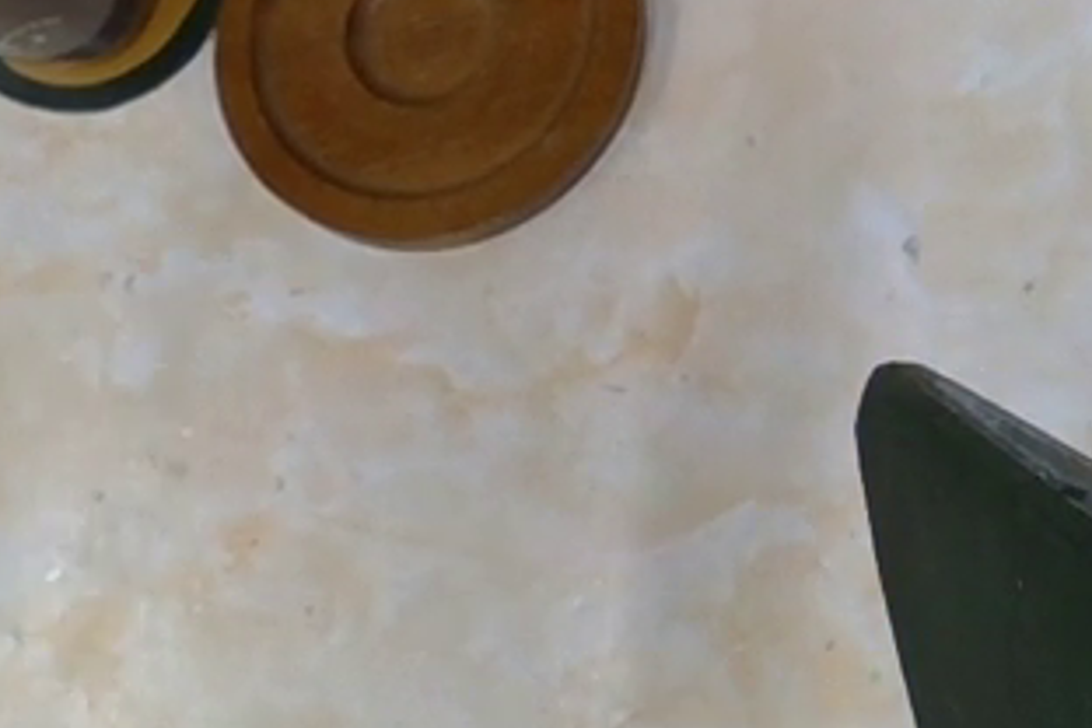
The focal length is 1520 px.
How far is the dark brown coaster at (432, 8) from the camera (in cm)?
39.2
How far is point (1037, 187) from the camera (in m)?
0.34
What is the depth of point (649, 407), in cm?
34.6
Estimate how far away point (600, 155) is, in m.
0.36
